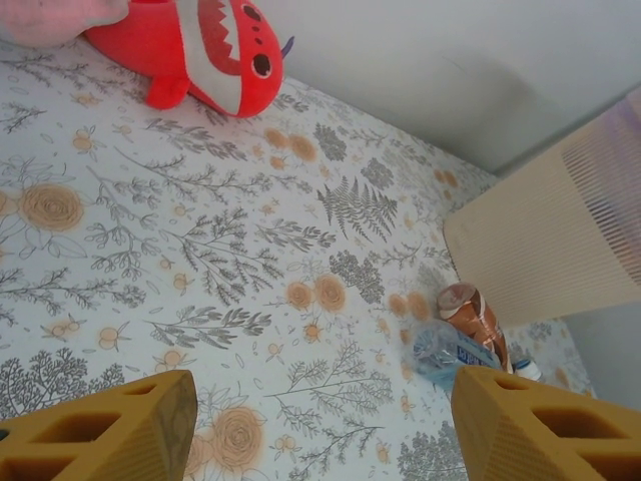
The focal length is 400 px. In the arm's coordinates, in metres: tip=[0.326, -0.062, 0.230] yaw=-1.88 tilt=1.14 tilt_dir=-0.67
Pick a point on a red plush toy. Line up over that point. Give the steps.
Red plush toy: at (210, 49)
Spot straight below the gripper: (110, 452)
Offset right in the picture ≈ -0.014 m (measured parallel to the ground, though from here the point appears right of the landing spot)
Offset up in the picture ≈ 0.325 m
Picture right, in the arm's axes = (cos(yaw), sin(yaw)) = (cos(-1.88), sin(-1.88)) = (-0.304, -0.953)
Picture up, in the arm's axes = (-sin(yaw), cos(yaw)) = (0.953, -0.304)
Move = offset right · picture right + offset up · picture up = -0.014 · (-0.304, -0.953) + 0.325 · (0.953, -0.304) = (0.314, -0.085) m
New position = tip + move = (0.326, -0.062) + (0.314, -0.085) = (0.640, -0.147) m
Distance to move = √(0.314² + (-0.085)²) = 0.325 m
Lined up before the move (within 0.02 m)? 0.325 ≥ 0.02, so no
